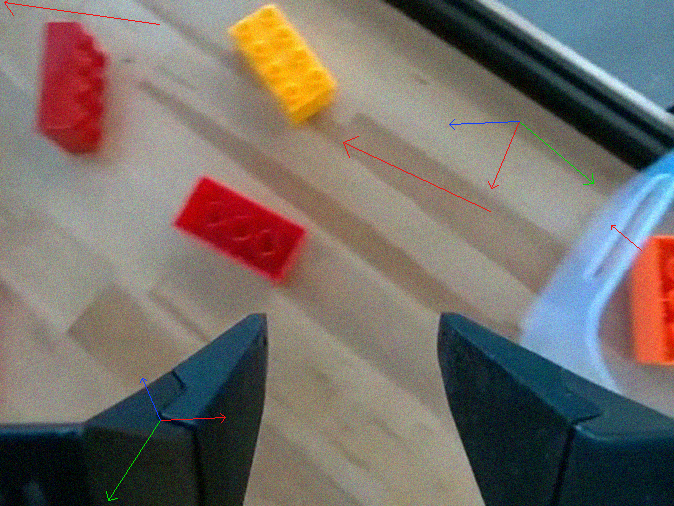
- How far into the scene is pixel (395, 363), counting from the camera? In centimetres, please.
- 25.1 cm
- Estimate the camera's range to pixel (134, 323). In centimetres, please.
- 24.6 cm
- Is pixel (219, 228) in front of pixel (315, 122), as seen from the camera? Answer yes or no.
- Yes
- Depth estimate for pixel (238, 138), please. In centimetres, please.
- 26.9 cm
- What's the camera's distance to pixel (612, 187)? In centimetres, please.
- 27.4 cm
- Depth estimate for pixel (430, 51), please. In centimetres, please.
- 28.7 cm
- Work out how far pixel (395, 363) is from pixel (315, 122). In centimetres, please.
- 14.8 cm
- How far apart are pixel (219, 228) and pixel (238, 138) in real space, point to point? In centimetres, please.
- 6.4 cm
